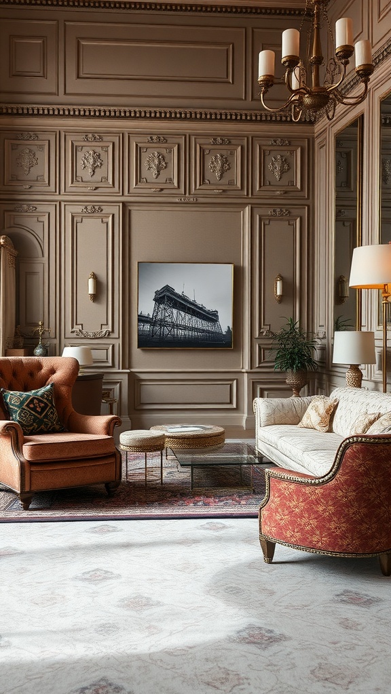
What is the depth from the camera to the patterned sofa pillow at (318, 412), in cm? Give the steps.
Opposite edges: (323, 396), (313, 429)
Physical span across the view ~ 26.1 cm
Apparent span = sqrt((323 - 313)**2 + (429 - 396)**2) = 34 px
Focal length ~ 610 px
Distance from the camera = focal length * physical span / apparent span = 610 * 26.1 / 34 = 468.3 cm
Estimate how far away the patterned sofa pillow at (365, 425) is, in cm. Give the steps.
Opposite edges: (349, 435), (380, 413)
Physical span across the view ~ 23.0 cm
Apparent span = sqrt((380 - 349)**2 + (435 - 413)**2) = 38 px
Distance from the camera = focal length * physical span / apparent span = 610 * 23.0 / 38 = 369.2 cm
